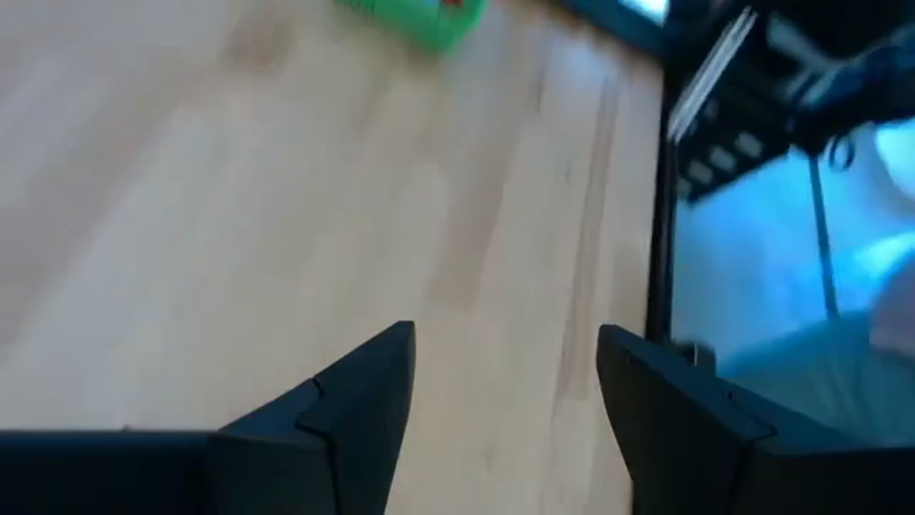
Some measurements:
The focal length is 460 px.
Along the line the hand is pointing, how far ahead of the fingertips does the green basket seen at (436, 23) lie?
roughly 16.5 inches
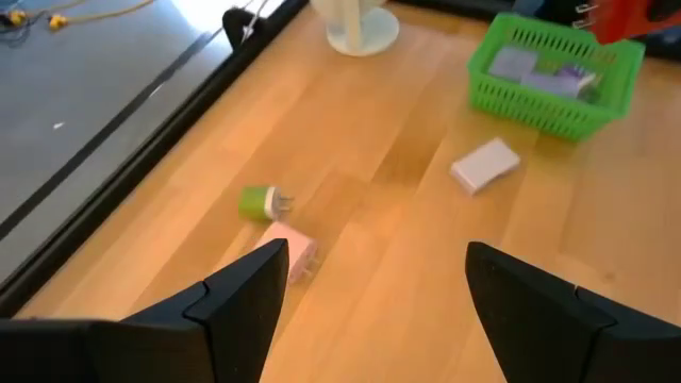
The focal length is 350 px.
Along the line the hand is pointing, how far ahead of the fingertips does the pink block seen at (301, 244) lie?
roughly 7.2 inches
